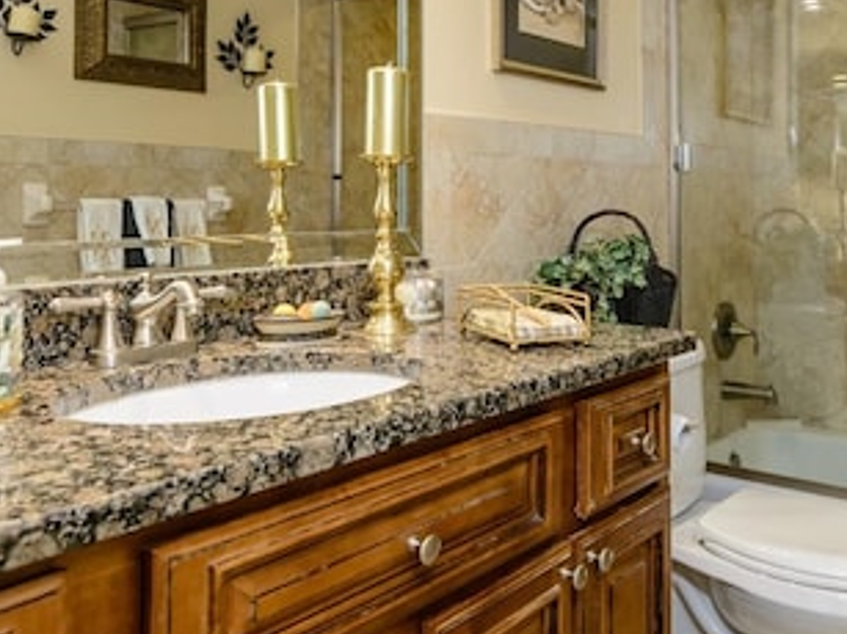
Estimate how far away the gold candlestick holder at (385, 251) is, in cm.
146.1
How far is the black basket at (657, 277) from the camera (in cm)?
191.1
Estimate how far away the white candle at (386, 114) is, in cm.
154.3
